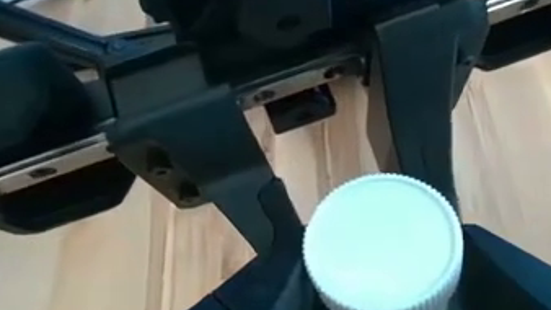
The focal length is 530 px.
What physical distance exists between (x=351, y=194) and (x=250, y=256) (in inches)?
12.24

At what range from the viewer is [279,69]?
13.9 cm

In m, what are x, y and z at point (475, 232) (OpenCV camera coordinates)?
(0.038, 0.015, 0.097)

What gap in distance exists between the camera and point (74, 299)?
0.412 m

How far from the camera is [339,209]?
0.092 metres

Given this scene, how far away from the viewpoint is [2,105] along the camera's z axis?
11.9cm

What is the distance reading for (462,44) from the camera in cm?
13.9

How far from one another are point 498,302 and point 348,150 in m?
0.344

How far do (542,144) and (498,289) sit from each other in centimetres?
35.0

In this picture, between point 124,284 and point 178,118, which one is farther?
point 124,284

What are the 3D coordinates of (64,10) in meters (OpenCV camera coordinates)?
(-0.225, -0.156, 0.601)

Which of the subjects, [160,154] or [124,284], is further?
[124,284]

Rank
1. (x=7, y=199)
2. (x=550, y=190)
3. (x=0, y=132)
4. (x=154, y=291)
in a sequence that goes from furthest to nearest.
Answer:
(x=154, y=291), (x=550, y=190), (x=7, y=199), (x=0, y=132)

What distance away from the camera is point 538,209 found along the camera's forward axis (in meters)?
0.358

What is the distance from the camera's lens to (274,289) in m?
0.076

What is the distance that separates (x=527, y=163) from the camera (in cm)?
37.8

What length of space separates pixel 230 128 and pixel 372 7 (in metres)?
0.050

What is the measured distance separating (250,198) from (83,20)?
50.6 cm

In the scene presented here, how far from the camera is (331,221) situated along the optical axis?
3.61 inches

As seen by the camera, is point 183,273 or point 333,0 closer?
point 333,0

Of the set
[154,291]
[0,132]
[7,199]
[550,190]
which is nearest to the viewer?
[0,132]

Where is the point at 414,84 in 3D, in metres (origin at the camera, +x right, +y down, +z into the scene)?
(0.037, -0.019, 0.137)
